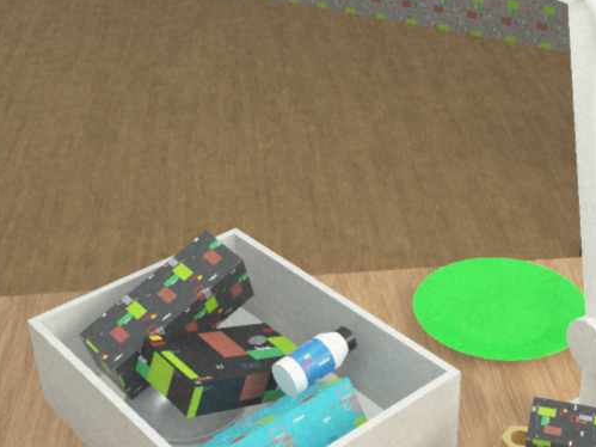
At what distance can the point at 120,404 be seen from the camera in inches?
42.09

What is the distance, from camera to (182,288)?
120.3 centimetres

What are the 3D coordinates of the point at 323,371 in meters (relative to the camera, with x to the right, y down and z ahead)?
(0.028, 0.163, 1.141)

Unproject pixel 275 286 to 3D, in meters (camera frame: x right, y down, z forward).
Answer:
(-0.029, 0.080, 1.315)

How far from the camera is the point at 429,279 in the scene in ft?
4.664

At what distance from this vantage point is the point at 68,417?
121.2 cm

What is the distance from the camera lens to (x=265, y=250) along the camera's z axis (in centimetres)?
131.1

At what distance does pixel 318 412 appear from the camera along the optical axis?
1.083 meters

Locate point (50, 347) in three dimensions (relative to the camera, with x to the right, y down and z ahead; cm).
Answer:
(-27.8, 13.9, 116.9)

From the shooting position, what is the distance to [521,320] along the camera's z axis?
1.354 meters

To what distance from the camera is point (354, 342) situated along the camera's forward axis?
117.0 centimetres

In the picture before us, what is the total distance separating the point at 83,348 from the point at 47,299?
0.214 meters

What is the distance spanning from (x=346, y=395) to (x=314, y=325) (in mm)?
181

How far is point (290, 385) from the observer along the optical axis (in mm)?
1130
